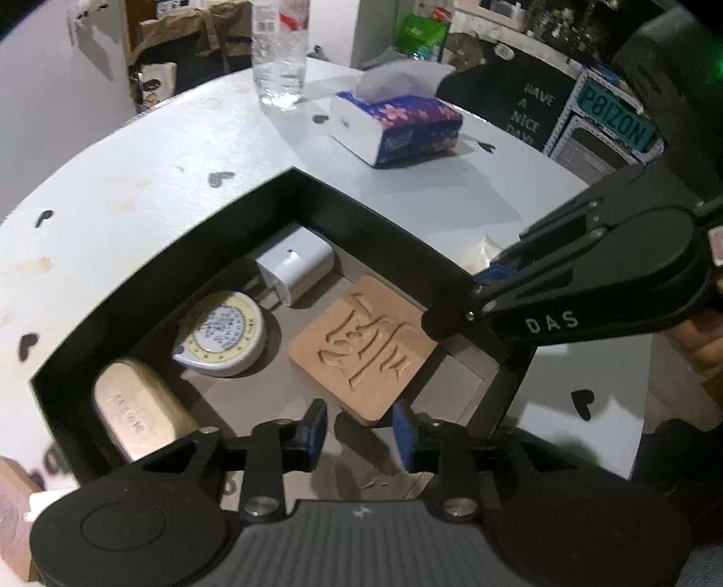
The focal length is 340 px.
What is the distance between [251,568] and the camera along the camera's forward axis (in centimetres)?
4.3

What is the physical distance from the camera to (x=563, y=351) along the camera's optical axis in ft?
0.784

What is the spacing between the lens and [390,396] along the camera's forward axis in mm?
178

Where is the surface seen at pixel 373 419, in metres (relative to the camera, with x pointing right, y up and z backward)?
(0.007, -0.046, -0.171)

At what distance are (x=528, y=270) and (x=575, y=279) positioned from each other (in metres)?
0.037

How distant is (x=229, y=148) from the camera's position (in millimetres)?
307

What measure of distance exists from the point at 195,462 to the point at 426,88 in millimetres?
387

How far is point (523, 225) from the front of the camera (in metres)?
0.302

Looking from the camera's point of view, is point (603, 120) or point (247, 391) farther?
point (603, 120)

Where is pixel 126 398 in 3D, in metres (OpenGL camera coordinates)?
(-0.118, -0.034, -0.137)

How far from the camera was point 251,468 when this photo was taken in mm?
75

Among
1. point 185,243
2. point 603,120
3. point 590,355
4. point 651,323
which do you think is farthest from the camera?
point 603,120

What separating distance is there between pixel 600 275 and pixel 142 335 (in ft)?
0.708

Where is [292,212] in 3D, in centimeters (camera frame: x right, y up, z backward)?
(-4.6, 7.9, -21.5)

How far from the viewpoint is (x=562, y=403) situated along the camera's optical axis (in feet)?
0.709

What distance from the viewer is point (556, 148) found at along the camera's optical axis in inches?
42.71

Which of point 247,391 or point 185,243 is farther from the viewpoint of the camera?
point 247,391

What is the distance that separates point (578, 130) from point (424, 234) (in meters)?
1.274

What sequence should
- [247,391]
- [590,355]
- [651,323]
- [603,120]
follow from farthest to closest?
[603,120]
[590,355]
[247,391]
[651,323]

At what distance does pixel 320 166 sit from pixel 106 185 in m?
0.240

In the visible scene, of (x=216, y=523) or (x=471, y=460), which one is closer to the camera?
(x=216, y=523)

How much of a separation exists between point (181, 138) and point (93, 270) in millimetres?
202

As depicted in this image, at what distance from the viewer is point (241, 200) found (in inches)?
6.89
